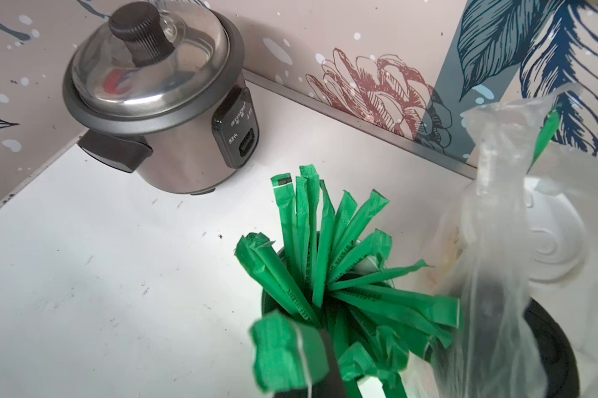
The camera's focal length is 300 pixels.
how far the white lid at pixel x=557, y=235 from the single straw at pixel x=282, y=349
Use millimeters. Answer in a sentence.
Taking depth into account, the white lid at pixel x=557, y=235 and the single straw at pixel x=282, y=349 are 234 mm apart.

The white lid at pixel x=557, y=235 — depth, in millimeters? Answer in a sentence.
The distance between the lens and the white lid at pixel x=557, y=235 is 219 mm.

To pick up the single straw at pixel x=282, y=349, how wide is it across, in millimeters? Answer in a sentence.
The breadth of the single straw at pixel x=282, y=349 is about 19 mm.

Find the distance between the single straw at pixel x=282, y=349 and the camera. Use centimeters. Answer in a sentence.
The single straw at pixel x=282, y=349 has a depth from the camera of 7.8 cm.

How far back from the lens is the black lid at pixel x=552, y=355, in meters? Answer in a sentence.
In camera coordinates, the black lid at pixel x=552, y=355 has a depth of 0.183 m.

